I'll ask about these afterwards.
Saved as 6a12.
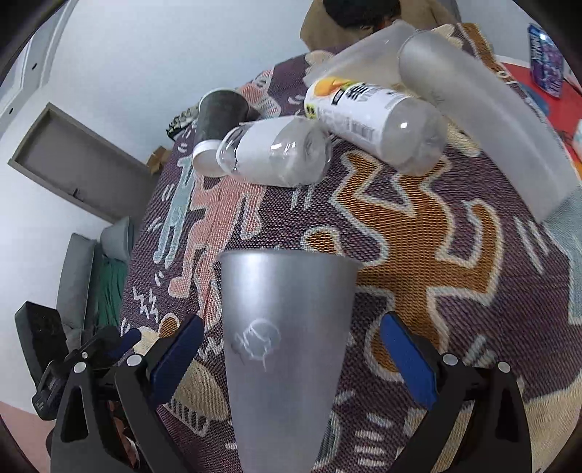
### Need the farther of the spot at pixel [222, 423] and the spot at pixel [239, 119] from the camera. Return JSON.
{"answer": "spot at pixel [239, 119]"}

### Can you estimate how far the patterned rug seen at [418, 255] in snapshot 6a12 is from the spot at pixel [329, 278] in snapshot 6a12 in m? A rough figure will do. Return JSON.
{"answer_m": 0.08}

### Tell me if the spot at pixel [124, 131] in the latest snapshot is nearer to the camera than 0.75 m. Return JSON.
{"answer": false}

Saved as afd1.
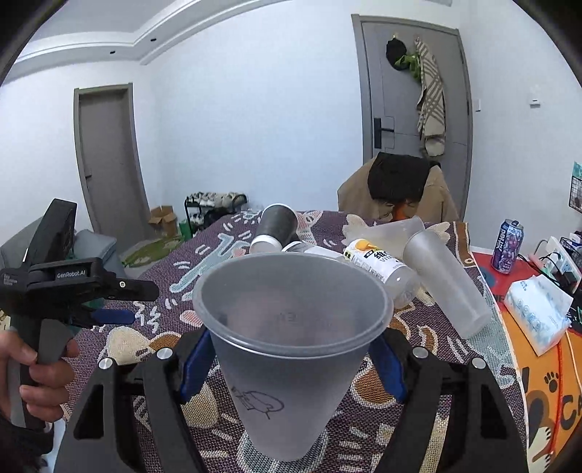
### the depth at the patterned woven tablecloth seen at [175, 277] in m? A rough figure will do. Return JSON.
{"answer_m": 0.39}

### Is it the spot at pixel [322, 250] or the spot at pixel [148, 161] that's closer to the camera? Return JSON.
{"answer": "spot at pixel [322, 250]"}

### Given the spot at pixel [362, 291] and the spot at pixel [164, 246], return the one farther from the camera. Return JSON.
{"answer": "spot at pixel [164, 246]"}

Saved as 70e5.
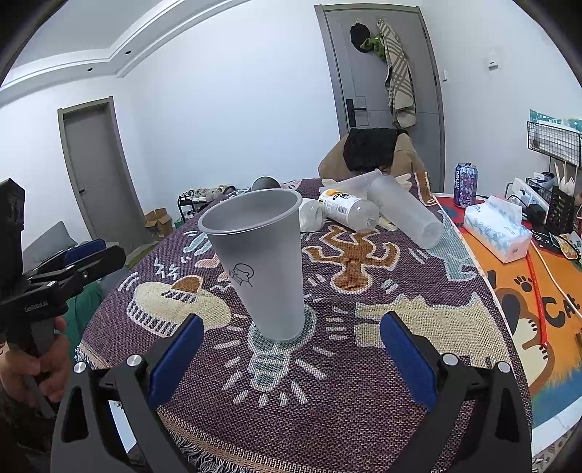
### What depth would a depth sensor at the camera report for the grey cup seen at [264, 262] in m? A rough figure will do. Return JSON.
{"answer_m": 0.16}

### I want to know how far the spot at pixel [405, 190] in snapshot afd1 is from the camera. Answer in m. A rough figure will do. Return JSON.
{"answer_m": 0.83}

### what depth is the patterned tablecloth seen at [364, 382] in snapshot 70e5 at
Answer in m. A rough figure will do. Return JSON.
{"answer_m": 0.17}

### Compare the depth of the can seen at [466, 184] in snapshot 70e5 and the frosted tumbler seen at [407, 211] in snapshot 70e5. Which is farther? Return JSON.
{"answer": "can"}

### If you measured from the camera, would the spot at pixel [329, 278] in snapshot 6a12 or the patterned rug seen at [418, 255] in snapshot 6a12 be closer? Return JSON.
{"answer": "spot at pixel [329, 278] in snapshot 6a12"}

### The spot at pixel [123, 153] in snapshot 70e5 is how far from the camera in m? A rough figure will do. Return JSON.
{"answer_m": 2.00}

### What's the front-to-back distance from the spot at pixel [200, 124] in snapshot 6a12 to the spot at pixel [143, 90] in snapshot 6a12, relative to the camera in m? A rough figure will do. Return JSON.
{"answer_m": 1.01}

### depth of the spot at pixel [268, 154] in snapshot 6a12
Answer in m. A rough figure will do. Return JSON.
{"answer_m": 0.17}

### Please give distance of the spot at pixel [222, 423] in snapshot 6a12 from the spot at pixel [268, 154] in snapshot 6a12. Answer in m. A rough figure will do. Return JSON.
{"answer_m": 0.26}

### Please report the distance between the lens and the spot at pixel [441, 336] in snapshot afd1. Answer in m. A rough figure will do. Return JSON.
{"answer_m": 0.24}

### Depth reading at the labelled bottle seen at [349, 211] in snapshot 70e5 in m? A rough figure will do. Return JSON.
{"answer_m": 0.39}

